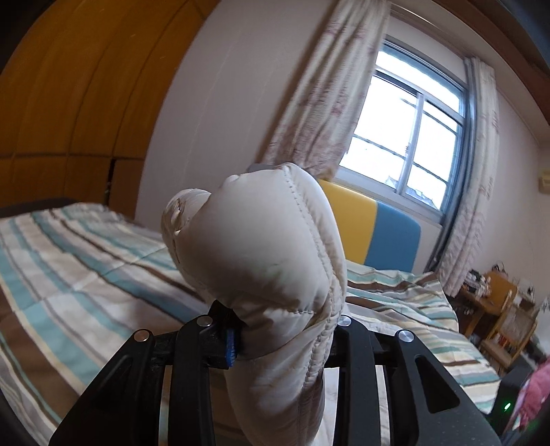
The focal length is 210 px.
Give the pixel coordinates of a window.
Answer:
(412, 144)

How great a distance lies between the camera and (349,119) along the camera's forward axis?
115.3 centimetres

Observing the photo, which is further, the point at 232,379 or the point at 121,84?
the point at 121,84

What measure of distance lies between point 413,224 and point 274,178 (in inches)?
54.42

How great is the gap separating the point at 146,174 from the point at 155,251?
4.483ft

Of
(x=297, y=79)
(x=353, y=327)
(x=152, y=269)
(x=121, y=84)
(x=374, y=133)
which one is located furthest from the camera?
(x=374, y=133)

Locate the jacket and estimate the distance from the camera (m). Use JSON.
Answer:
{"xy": [261, 247], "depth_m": 0.073}

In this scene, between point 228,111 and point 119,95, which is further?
point 228,111

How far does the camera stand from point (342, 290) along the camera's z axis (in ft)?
0.272

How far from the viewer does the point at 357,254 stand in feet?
3.623

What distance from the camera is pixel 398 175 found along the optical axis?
1424 millimetres

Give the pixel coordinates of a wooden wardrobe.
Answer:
[69, 102]

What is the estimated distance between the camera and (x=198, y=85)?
4.288 ft

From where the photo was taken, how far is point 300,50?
1164mm

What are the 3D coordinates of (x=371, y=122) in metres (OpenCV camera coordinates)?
(0.734, -0.833, 1.373)

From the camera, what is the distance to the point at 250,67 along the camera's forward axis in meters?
1.241

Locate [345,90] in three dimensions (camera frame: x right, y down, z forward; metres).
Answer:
(0.426, -0.863, 1.050)

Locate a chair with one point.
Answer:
[517, 326]

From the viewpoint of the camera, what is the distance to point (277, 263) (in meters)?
0.073

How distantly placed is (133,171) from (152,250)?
1.289 meters

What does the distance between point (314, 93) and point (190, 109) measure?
942 mm
